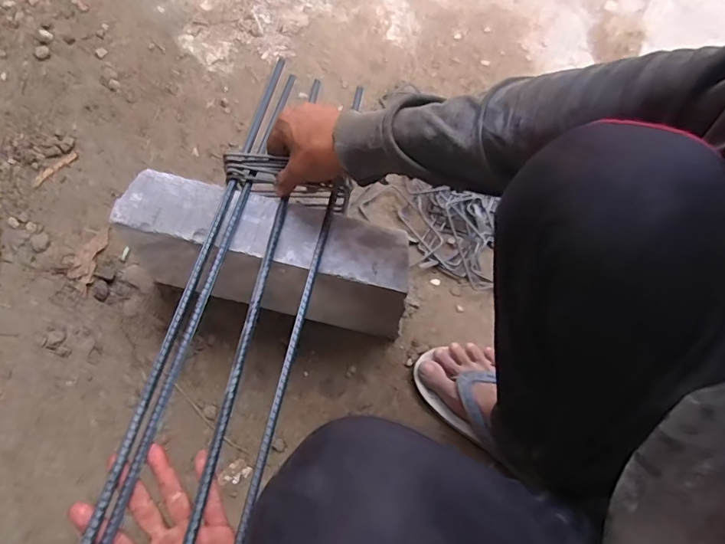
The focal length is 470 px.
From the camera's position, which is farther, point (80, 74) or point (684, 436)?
point (80, 74)

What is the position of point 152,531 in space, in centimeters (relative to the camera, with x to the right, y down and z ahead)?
(-17.3, 21.4, 37.4)

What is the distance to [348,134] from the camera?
1.398ft

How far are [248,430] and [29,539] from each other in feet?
0.938

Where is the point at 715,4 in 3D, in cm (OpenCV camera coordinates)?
(82.9, -63.4, 120.5)

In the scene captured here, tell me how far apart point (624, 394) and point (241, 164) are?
42.1cm

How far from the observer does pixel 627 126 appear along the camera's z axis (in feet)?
0.994

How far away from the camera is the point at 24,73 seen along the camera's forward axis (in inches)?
33.66

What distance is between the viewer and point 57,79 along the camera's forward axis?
0.862 metres

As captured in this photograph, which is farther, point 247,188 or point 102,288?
point 102,288

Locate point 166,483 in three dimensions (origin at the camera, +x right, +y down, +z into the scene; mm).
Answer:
(-167, 180, 388)

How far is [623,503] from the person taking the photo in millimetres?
282

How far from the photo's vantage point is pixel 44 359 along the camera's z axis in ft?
2.040

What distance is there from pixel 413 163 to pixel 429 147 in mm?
20

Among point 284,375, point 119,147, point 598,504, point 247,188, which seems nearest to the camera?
point 598,504

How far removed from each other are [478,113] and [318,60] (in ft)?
2.253

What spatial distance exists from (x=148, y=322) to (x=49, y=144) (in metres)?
0.403

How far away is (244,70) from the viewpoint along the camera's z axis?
932 mm

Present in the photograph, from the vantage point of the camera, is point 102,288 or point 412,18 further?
point 412,18

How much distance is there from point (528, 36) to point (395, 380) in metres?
0.863

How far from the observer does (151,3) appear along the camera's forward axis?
0.973m

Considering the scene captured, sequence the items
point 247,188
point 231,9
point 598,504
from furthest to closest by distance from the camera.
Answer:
point 231,9 > point 247,188 > point 598,504

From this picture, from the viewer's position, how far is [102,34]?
3.036 ft
